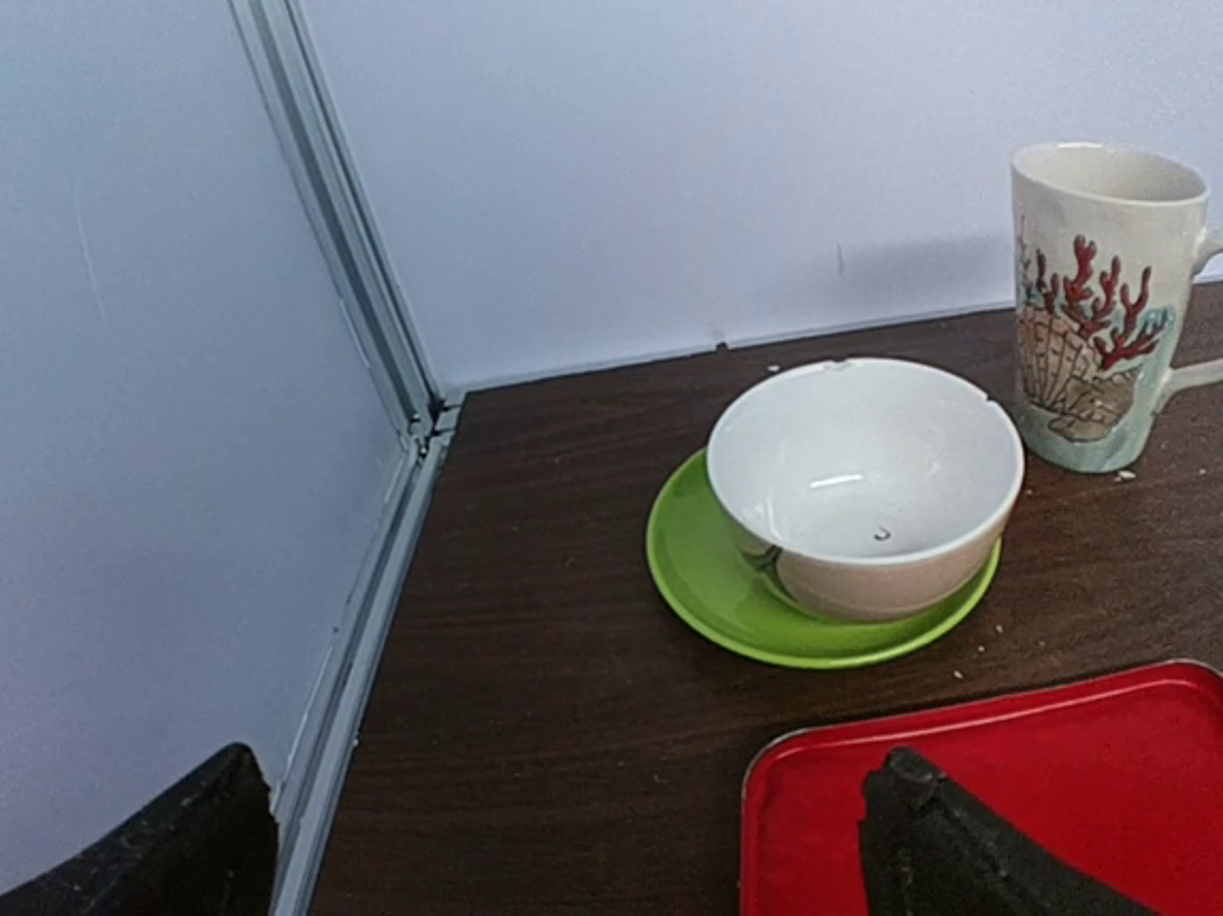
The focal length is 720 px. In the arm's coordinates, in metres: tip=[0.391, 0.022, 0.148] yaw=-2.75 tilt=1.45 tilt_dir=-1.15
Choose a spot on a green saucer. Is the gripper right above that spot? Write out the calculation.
Green saucer: at (708, 584)
Spot straight below the gripper: below the picture
Error right in the picture ≈ 0.031 m
Error up in the picture ≈ 0.156 m
Picture right, in the arm's axes = (cos(yaw), sin(yaw)) = (cos(-2.75), sin(-2.75)) = (-0.924, -0.382)
Picture up, in the arm's axes = (-sin(yaw), cos(yaw)) = (0.382, -0.924)
Move = error right · picture right + error up · picture up = 0.031 · (-0.924, -0.382) + 0.156 · (0.382, -0.924) = (0.031, -0.156) m
Target = tip + move = (0.391, 0.022) + (0.031, -0.156) = (0.422, -0.134) m
Length of the move = √(0.031² + (-0.156)²) = 0.159 m
Lined up (within 0.02 m)? 0.159 ≥ 0.02, so no
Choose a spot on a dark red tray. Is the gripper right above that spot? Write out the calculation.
Dark red tray: at (1102, 767)
Spot straight below the gripper: below the picture
Error right in the picture ≈ 0.153 m
Error up in the picture ≈ 0.038 m
Picture right, in the arm's axes = (cos(yaw), sin(yaw)) = (cos(-2.75), sin(-2.75)) = (-0.924, -0.382)
Picture up, in the arm's axes = (-sin(yaw), cos(yaw)) = (0.382, -0.924)
Move = error right · picture right + error up · picture up = 0.153 · (-0.924, -0.382) + 0.038 · (0.382, -0.924) = (-0.127, -0.094) m
Target = tip + move = (0.391, 0.022) + (-0.127, -0.094) = (0.264, -0.072) m
Length of the move = √((-0.127)² + (-0.094)²) = 0.158 m
Lined up (within 0.02 m)? 0.158 ≥ 0.02, so no
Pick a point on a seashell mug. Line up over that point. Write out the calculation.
Seashell mug: at (1111, 235)
Spot straight below the gripper: below the picture
Error right in the picture ≈ 0.215 m
Error up in the picture ≈ 0.171 m
Picture right, in the arm's axes = (cos(yaw), sin(yaw)) = (cos(-2.75), sin(-2.75)) = (-0.924, -0.382)
Picture up, in the arm's axes = (-sin(yaw), cos(yaw)) = (0.382, -0.924)
Move = error right · picture right + error up · picture up = 0.215 · (-0.924, -0.382) + 0.171 · (0.382, -0.924) = (-0.133, -0.240) m
Target = tip + move = (0.391, 0.022) + (-0.133, -0.240) = (0.258, -0.218) m
Length of the move = √((-0.133)² + (-0.240)²) = 0.274 m
Lined up already (within 0.02 m)? 0.274 ≥ 0.02, so no
